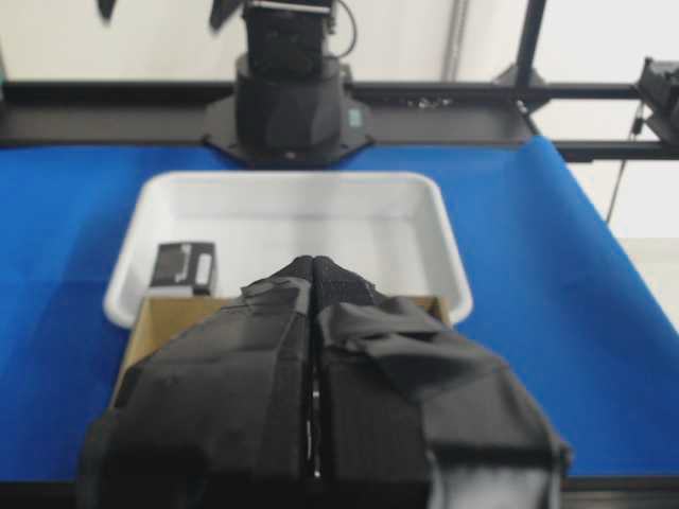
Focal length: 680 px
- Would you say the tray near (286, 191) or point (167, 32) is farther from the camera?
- Point (167, 32)
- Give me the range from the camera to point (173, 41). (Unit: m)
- Roughly 1.321 m
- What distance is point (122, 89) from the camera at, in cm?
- Roughly 86.7 cm
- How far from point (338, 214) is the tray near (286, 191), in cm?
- Roughly 5.8 cm
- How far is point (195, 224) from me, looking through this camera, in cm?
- Roughly 66.5 cm
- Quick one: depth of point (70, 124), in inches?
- Roughly 32.0 in
